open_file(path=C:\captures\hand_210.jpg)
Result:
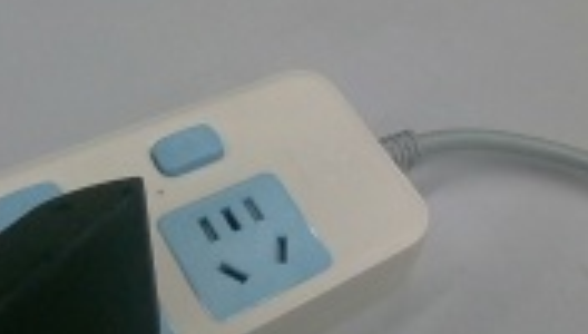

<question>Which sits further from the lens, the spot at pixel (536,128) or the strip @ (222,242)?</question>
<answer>spot at pixel (536,128)</answer>
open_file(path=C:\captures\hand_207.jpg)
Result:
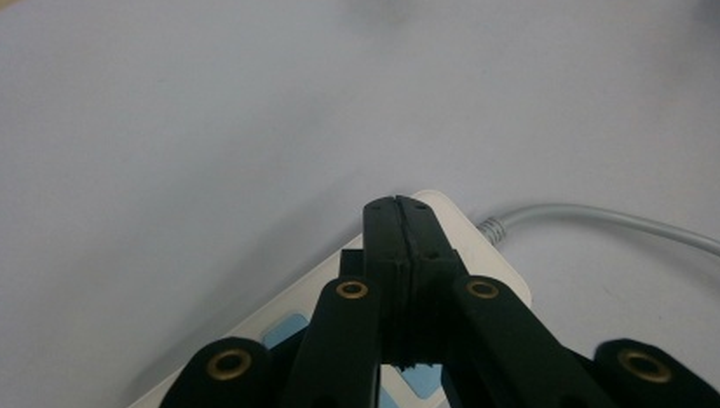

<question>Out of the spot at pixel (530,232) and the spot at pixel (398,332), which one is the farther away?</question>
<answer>spot at pixel (530,232)</answer>
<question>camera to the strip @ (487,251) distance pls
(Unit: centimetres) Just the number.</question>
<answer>16.5</answer>
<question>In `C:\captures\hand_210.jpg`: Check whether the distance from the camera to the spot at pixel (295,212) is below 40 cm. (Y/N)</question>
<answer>Y</answer>
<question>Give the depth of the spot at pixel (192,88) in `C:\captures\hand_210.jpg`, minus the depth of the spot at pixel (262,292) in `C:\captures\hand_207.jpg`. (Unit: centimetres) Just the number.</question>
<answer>8.2</answer>
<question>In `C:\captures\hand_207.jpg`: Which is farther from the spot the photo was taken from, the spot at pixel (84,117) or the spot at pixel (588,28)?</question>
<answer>spot at pixel (588,28)</answer>
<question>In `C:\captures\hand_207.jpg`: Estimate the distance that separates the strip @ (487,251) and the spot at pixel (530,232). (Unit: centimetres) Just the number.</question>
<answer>5.3</answer>
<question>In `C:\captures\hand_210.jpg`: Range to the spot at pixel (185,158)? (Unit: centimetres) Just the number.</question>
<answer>20.3</answer>
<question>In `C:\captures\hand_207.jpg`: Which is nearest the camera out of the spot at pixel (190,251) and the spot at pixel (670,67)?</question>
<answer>spot at pixel (190,251)</answer>
